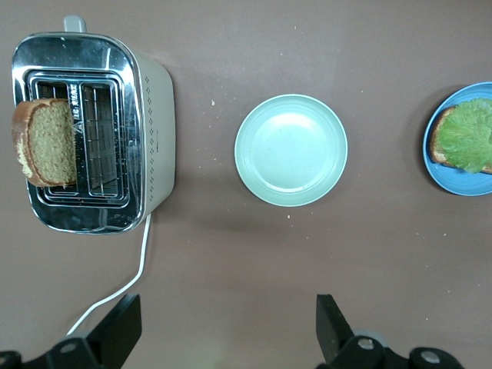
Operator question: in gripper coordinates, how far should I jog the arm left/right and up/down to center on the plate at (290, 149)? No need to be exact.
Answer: 9 cm right / 10 cm up
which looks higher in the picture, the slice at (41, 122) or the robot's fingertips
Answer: the slice at (41, 122)
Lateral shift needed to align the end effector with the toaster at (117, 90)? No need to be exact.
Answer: 15 cm left
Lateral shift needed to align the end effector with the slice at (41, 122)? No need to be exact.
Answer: 23 cm left
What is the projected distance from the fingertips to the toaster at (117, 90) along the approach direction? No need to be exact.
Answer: approx. 20 cm
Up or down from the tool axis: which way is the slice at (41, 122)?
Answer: up
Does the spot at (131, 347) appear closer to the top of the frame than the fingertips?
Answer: no
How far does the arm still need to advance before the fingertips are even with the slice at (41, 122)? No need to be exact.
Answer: approx. 18 cm
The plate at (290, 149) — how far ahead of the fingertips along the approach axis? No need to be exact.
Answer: approx. 39 cm
